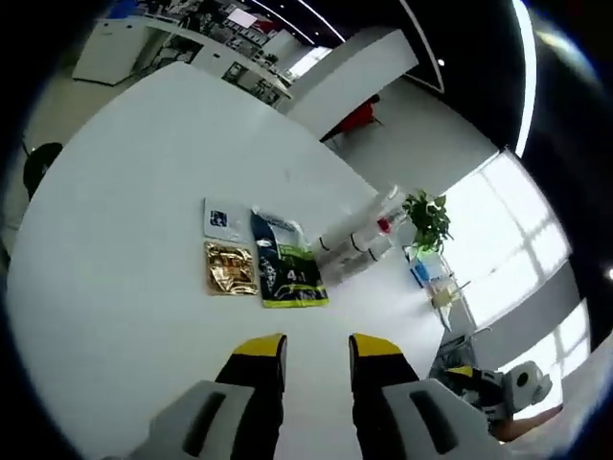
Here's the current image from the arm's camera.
Between the spot at <353, 301> and the spot at <177, 384>, how far is it (cm)? Just the number.
Answer: 31.5
Give me the depth of the spot at <228, 319>. I need it in cm. Just the number.
Answer: 17.0
Looking at this photo, is the spot at <353, 301> or the spot at <314, 112> farther from where the picture was taken?
Answer: spot at <314, 112>
Measure how far the spot at <314, 112> and the spot at <226, 261> are from each other. I need it in cm. Just the number.
Answer: 266.1
What depth would a depth sensor at the camera report for the spot at <173, 307> (cm)? Just the number.
Answer: 13.5
Work out how far the spot at <228, 319> is from the spot at <363, 193>. I need it in cm. Just the number.
Answer: 98.5
Can you tell me which is farther away, the spot at <177, 384> or the spot at <226, 261>?
Answer: spot at <226, 261>
From the camera, how far is the spot at <363, 193> (cm)? Just the number.
Answer: 103.3
